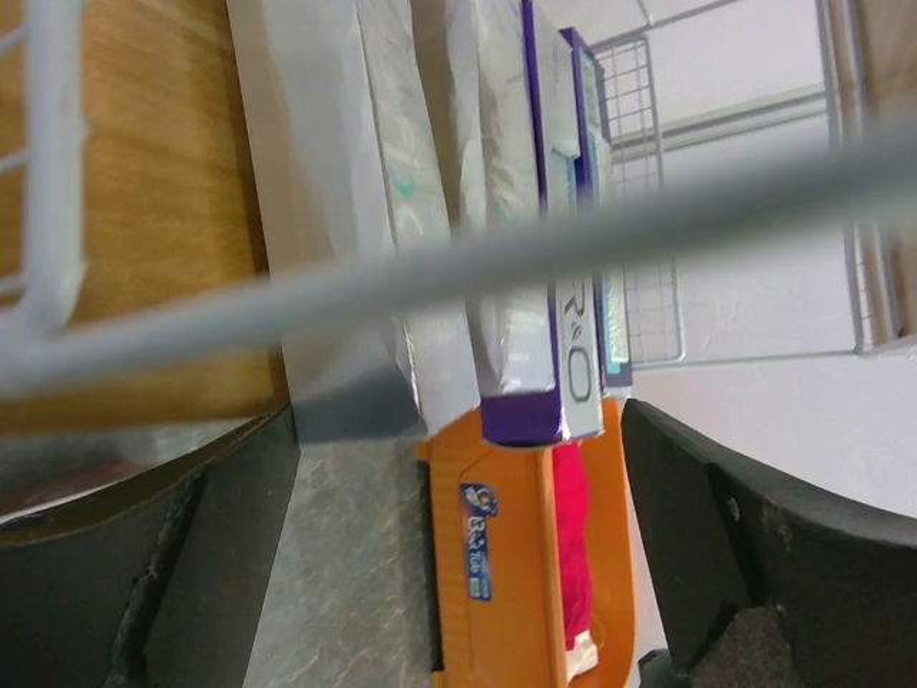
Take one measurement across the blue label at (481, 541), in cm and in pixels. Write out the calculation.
Physical span ≈ 11.9 cm
Edges: (478, 484), (486, 601)
Apparent span = sqrt((486 - 478)^2 + (601 - 484)^2) = 117 px
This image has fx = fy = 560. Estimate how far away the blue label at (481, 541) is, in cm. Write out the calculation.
Depth = focal length * physical span / apparent span = 560 * 11.9 / 117 = 57.0 cm
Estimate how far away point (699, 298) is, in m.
0.711
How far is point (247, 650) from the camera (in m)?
0.114
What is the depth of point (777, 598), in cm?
7.6
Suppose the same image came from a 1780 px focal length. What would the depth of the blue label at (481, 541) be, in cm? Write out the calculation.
Depth = focal length * physical span / apparent span = 1780 * 11.9 / 117 = 181.0 cm
